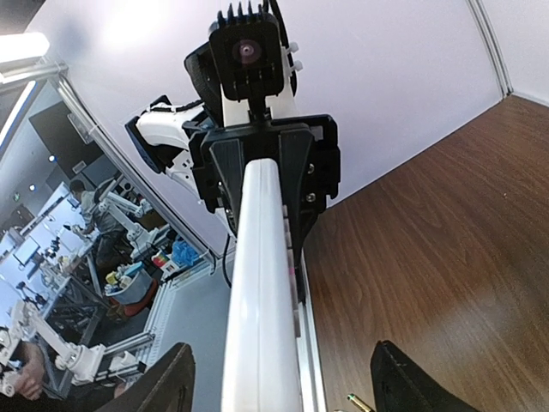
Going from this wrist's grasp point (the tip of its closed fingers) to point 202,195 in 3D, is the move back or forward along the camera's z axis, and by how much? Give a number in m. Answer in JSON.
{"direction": "forward", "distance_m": 0.117}

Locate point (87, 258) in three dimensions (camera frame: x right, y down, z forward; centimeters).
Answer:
(-237.0, 67.4, 302.6)

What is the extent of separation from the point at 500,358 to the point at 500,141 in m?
0.47

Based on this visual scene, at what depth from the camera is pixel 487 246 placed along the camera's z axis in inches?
14.56

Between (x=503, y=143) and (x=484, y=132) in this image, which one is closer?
(x=503, y=143)

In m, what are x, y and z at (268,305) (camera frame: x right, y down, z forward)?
(-0.002, 0.025, 0.068)

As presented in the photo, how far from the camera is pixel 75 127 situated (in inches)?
26.96

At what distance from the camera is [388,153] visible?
0.71 metres

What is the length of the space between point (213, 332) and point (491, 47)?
3.339 feet

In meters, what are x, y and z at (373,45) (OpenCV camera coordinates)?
(0.220, -0.367, 0.584)

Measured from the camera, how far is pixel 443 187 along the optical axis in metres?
0.53

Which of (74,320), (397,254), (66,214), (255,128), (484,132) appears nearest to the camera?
(255,128)

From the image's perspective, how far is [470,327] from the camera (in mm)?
303

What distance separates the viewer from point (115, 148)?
68.3cm

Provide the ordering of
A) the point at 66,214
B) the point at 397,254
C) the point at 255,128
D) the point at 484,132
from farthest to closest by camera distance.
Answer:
the point at 66,214, the point at 484,132, the point at 397,254, the point at 255,128

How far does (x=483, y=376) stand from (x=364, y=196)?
487mm

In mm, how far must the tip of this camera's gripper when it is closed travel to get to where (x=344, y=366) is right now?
356

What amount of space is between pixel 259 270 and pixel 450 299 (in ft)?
1.29

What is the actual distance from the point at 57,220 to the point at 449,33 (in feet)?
14.20

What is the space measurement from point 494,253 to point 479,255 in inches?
0.96

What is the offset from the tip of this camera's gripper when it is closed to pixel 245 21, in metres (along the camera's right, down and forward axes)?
(-0.018, -0.143, 0.029)

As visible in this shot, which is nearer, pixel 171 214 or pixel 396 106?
pixel 396 106

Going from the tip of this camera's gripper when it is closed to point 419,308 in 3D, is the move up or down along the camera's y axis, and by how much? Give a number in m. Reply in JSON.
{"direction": "down", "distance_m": 0.099}

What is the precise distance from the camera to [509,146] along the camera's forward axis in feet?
1.55

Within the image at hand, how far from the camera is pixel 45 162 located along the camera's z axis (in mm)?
3572

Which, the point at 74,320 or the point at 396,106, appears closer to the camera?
the point at 396,106

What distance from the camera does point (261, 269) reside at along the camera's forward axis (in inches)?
3.09
